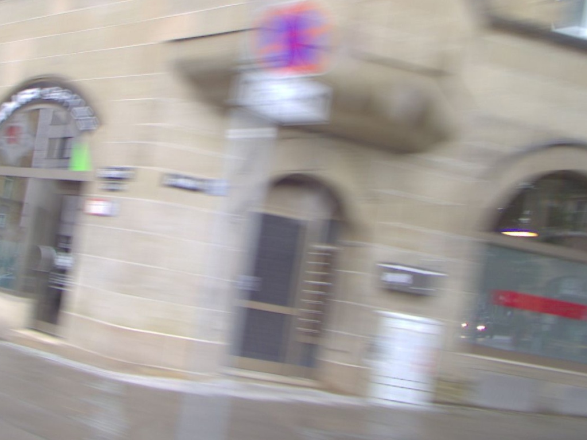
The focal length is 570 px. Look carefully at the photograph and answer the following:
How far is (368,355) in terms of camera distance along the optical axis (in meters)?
7.45

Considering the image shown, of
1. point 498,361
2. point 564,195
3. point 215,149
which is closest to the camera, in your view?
point 215,149

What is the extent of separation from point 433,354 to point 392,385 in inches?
31.2

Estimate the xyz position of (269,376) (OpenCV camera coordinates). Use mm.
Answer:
(-311, 1979, 7358)

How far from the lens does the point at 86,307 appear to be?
6.92 metres

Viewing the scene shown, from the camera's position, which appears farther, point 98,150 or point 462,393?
point 462,393

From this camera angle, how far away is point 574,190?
10.2m

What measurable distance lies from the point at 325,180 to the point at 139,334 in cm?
301

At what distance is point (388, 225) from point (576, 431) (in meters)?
3.37

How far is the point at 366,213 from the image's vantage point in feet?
24.8

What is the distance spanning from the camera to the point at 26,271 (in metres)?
7.73

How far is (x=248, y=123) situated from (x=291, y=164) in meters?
4.01

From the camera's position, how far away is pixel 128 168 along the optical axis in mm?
6991

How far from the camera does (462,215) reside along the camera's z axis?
7967 millimetres

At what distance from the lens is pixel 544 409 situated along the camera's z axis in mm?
8124

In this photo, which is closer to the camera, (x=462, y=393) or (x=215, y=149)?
(x=215, y=149)

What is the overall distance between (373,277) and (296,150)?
1.87m

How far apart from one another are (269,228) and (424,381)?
8.80 ft

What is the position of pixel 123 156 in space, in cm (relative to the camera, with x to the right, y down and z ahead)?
(-217, -79, 707)

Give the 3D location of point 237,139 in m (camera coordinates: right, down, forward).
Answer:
(-0.71, -0.96, 7.15)

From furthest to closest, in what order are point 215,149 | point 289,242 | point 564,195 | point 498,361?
point 564,195 → point 498,361 → point 289,242 → point 215,149

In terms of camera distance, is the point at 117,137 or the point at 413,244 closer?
the point at 117,137

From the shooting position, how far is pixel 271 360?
7461 millimetres
